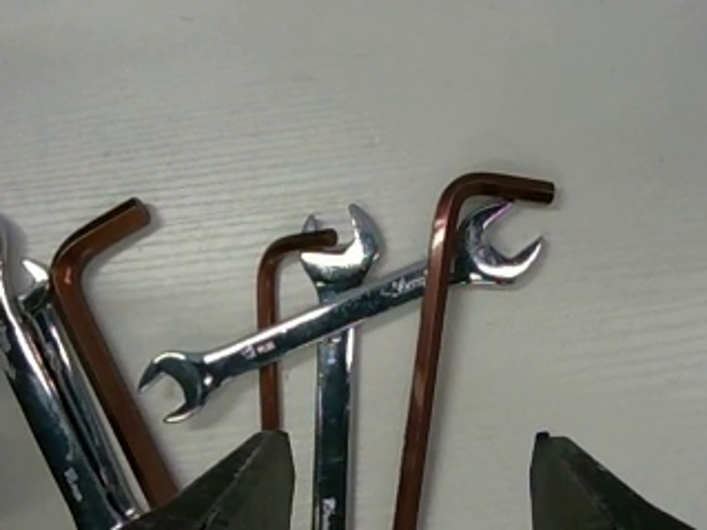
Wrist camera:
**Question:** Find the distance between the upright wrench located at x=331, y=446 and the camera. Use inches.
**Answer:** 11.9

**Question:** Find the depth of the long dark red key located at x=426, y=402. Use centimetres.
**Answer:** 29.4

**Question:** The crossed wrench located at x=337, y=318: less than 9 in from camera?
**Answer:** No

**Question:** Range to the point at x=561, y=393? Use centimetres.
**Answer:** 29.3

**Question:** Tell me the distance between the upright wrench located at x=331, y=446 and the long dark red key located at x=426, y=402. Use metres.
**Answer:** 0.038

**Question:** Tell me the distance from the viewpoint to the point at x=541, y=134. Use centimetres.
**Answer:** 30.6

